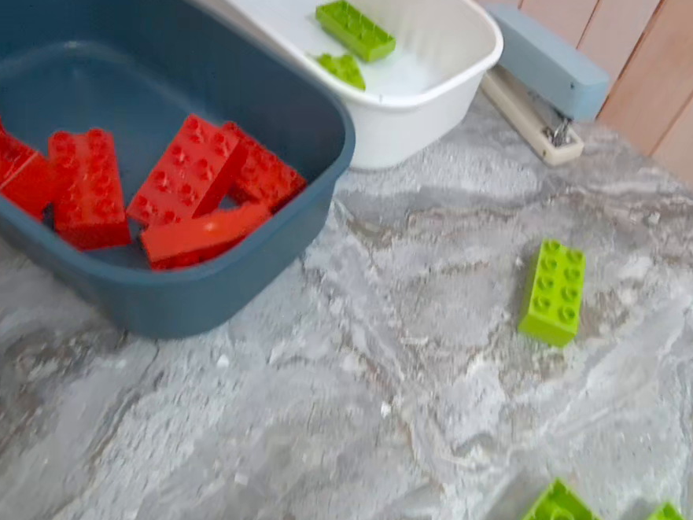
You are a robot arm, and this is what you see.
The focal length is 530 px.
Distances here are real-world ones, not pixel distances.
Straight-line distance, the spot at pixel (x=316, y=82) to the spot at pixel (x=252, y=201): 0.074 meters.
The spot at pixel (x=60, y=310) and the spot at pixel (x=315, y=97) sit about 0.170 meters from each other.
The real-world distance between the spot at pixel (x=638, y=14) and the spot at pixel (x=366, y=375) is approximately 0.411 meters.
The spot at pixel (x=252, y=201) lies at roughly 0.329 meters from the camera.
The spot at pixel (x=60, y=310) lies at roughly 0.289 meters from the camera.
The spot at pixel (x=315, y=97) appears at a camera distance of 0.321 meters.
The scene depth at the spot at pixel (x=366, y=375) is 0.286 meters.
